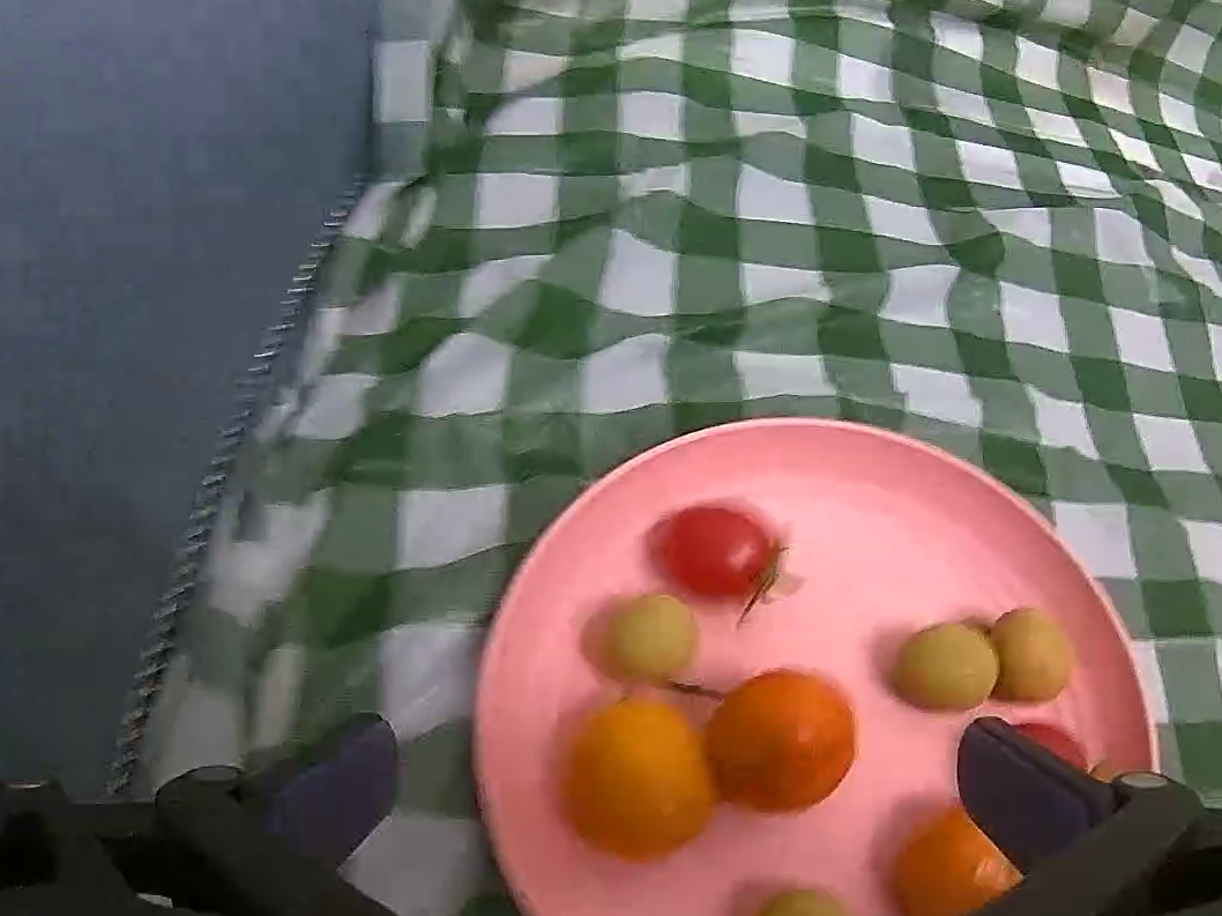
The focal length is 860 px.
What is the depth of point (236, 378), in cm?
23.5
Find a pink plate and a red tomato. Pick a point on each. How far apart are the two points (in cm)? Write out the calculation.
Pink plate: at (937, 496), depth: about 27.9 cm
Red tomato: at (712, 549), depth: about 25.0 cm
Gap in the image plane: about 7.8 cm
Depth gap = 27.9 - 25.0 = 2.9 cm
Straight-line distance = sqrt(gap in the image plane^2 + depth gap^2) = sqrt(7.8^2 + 2.9^2) = 8.3 cm
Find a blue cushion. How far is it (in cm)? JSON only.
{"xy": [36, 320], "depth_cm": 14.6}
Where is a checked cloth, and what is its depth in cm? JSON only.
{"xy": [1052, 205], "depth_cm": 40.7}
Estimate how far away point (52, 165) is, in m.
0.151
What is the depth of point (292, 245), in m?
0.256
